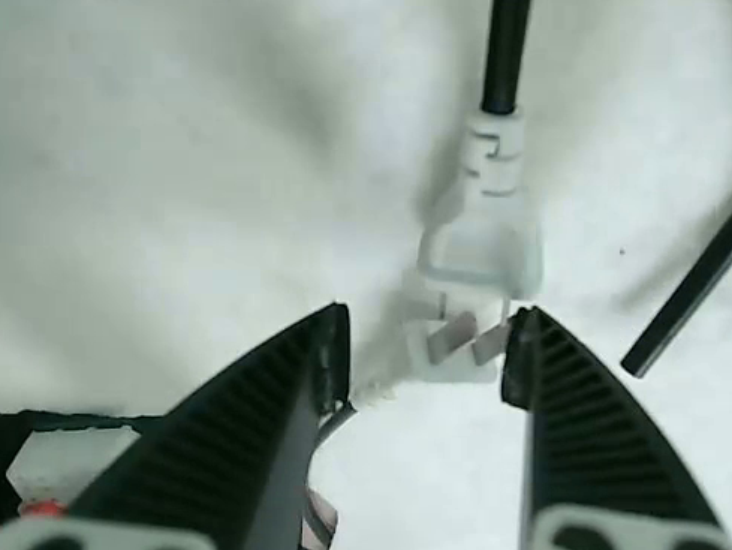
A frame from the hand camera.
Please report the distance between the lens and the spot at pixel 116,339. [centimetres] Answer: about 18.8cm
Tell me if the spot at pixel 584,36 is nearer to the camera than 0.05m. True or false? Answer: false
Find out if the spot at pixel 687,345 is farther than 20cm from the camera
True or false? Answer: false
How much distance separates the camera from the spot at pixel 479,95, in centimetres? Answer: about 11.1cm
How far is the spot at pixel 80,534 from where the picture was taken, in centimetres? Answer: about 7.7cm
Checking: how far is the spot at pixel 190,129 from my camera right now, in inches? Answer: about 5.1in
